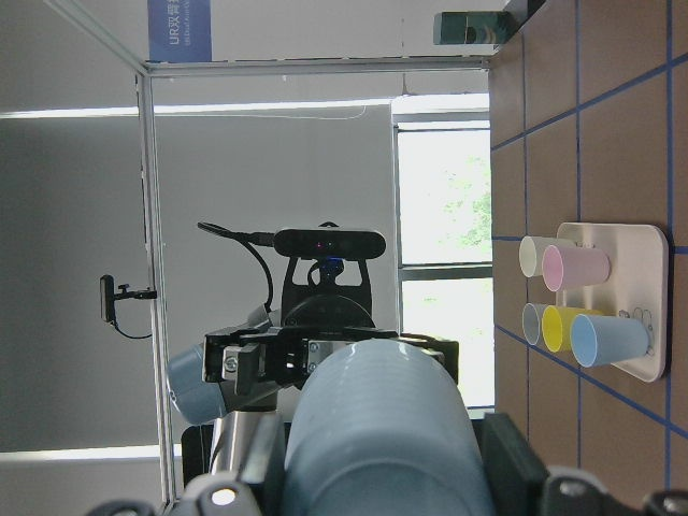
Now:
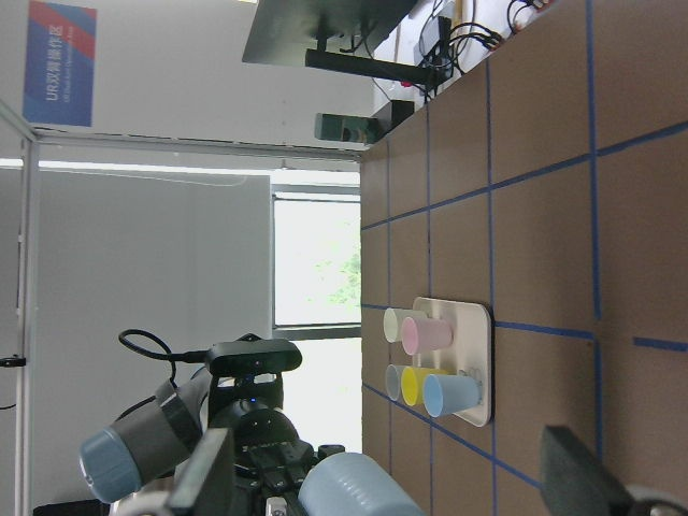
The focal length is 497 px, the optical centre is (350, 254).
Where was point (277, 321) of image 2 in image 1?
[404, 261]
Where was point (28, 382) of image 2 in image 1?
[160, 314]
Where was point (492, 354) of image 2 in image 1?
[670, 290]
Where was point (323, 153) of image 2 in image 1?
[443, 62]
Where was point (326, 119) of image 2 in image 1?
[446, 19]
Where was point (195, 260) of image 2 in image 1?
[318, 199]
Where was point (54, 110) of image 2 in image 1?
[176, 53]
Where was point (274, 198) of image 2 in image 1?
[397, 130]
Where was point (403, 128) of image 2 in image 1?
[543, 13]
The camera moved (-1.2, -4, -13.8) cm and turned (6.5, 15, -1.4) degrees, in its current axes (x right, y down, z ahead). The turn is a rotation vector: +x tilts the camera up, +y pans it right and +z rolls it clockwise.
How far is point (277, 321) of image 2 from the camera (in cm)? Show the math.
Match in image 1: (404, 261)
Lens distortion: small
With the camera's turn undone = (404, 261) rotated by (-6.5, -15, 1.4) degrees = (272, 318)
Shift in x = 272 - 277 = -5 px, too small to triangulate
Estimated depth ≈ 267.3 cm
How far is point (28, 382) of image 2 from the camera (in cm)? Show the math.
Match in image 1: (160, 314)
Lens distortion: small
With the camera's turn undone = (160, 314) rotated by (-6.5, -15, 1.4) degrees = (-19, 379)
Shift in x = -19 - 28 = -47 px
Pixels from centre = -19 - 350 = -369 px
Depth = (focal length · move right - pixels from centre · move ahead) / shift = (497 · (-1.2) - (-369) · (-13.8)) / (-47) = (-596.4 - 5092.2) / (-47) = -5688.6 / (-47) = 121.0 cm
